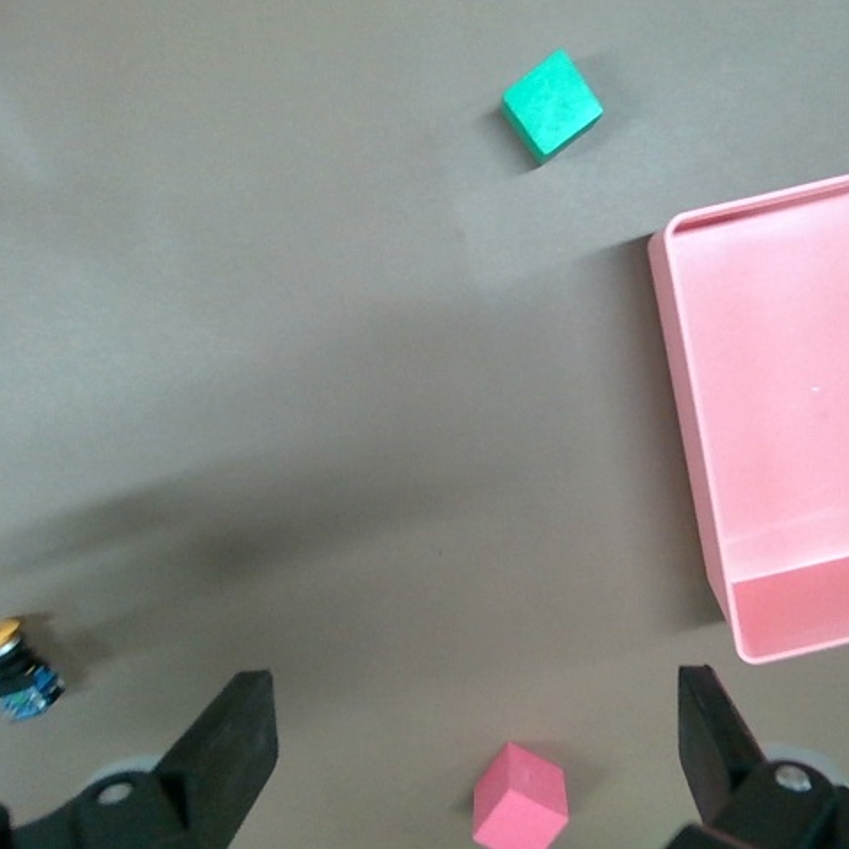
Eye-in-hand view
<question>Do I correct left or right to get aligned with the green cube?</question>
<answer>right</answer>
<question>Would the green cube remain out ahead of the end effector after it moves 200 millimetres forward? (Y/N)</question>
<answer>Y</answer>
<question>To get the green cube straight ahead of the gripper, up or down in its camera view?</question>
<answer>up</answer>
